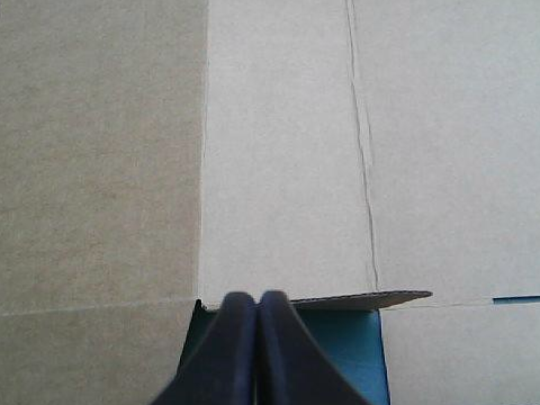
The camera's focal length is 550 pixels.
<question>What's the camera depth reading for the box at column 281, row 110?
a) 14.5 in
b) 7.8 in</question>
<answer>a) 14.5 in</answer>
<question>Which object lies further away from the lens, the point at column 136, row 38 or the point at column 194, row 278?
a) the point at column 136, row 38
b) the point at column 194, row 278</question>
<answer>a) the point at column 136, row 38</answer>
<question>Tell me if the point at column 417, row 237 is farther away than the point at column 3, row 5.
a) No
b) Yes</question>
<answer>a) No</answer>
